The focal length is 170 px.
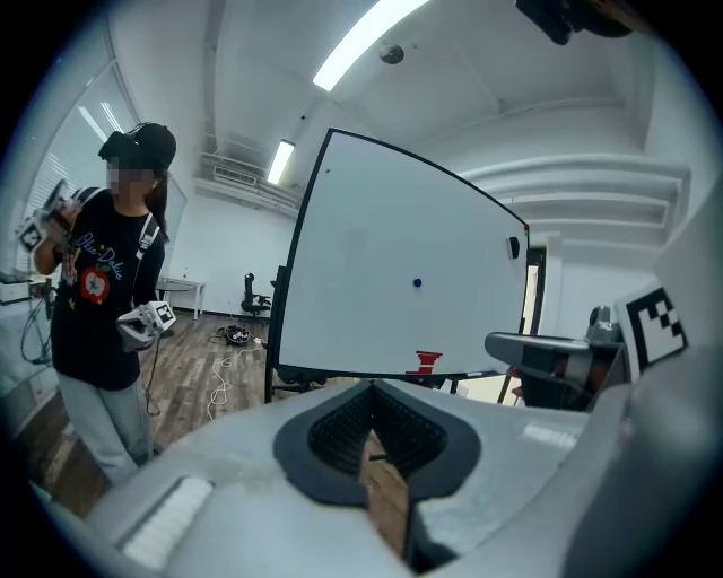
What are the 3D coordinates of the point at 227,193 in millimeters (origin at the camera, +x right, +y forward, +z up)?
(-2805, 2658, 1990)

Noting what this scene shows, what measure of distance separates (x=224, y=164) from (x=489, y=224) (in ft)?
13.777

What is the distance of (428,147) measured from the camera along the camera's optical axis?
165.7 cm

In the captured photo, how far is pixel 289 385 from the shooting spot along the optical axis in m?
1.266

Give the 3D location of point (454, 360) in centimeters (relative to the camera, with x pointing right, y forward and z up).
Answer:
(38.1, 64.4, -29.8)

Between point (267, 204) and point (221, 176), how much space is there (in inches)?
43.42

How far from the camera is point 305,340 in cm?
51.1

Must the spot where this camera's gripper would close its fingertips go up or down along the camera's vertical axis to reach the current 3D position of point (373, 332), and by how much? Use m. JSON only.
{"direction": "down", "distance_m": 0.088}

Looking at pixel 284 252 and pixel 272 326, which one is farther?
pixel 284 252

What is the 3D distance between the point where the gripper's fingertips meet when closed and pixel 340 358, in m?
0.468

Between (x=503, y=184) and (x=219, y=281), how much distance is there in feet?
14.849

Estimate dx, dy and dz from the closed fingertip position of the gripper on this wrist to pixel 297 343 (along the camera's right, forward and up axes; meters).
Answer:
(-0.219, 0.395, -0.115)

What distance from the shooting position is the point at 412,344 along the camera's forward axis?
23.47 inches

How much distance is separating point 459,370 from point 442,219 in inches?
25.38

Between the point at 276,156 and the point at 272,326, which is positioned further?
the point at 276,156

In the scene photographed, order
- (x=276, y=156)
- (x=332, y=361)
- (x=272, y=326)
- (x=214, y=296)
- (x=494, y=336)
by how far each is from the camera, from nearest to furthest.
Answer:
(x=494, y=336)
(x=272, y=326)
(x=332, y=361)
(x=276, y=156)
(x=214, y=296)

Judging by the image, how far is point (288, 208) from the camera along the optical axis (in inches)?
131.68

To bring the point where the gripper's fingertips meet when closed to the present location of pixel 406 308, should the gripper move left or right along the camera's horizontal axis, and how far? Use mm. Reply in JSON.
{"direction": "right", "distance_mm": 137}

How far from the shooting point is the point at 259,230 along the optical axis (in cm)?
334.1

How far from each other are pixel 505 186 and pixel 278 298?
4.650 ft

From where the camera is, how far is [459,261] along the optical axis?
25.02 inches

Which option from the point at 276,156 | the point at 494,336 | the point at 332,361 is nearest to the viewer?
the point at 494,336

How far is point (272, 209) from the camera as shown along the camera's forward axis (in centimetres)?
344.7

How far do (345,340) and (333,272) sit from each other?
22.1 cm

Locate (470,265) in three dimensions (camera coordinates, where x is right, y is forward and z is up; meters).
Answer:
(0.447, 0.651, 0.104)

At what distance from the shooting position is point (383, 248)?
560 millimetres
